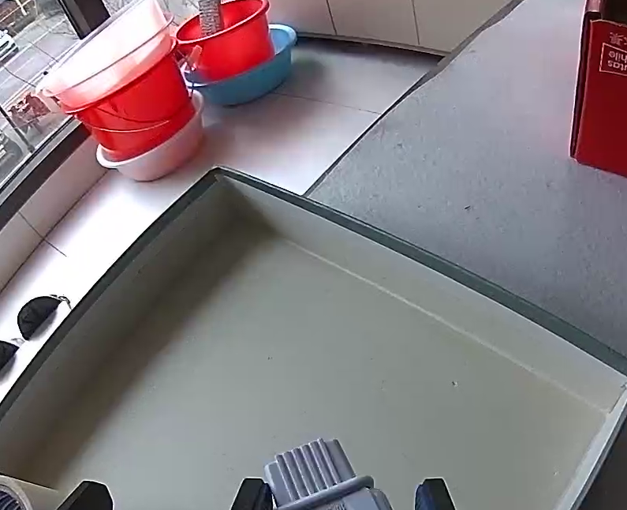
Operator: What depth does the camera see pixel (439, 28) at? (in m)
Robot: I'd say 1.167 m.
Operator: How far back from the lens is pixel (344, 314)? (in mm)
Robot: 201 mm, roughly.
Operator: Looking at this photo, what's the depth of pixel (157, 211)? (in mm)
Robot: Looks like 1190 mm.
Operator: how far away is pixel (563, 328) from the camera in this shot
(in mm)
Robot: The depth is 142 mm.
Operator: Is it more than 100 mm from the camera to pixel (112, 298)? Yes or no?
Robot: Yes
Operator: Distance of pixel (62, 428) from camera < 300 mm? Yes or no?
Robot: Yes
